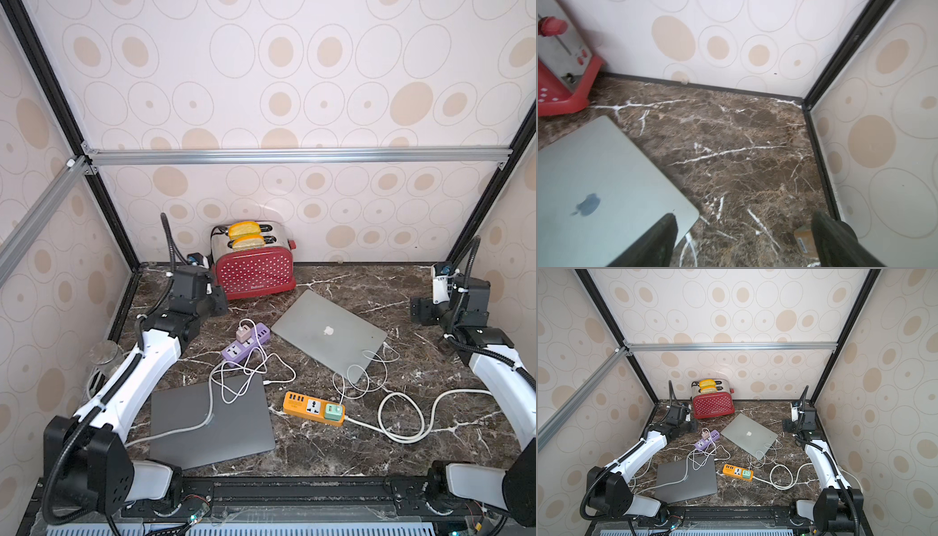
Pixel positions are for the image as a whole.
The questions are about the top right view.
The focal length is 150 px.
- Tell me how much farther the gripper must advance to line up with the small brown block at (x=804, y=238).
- 3.7 in
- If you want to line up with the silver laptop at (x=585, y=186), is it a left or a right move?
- Left
